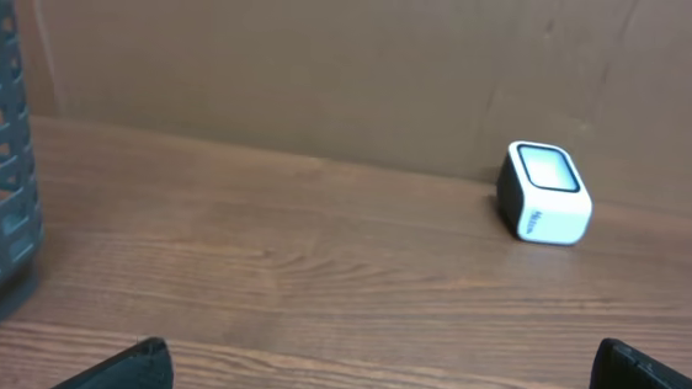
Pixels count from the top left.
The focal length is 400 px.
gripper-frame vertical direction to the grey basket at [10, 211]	down
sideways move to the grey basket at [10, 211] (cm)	left: 24.0
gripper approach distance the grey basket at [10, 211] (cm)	16.6
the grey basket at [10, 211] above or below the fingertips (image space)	above
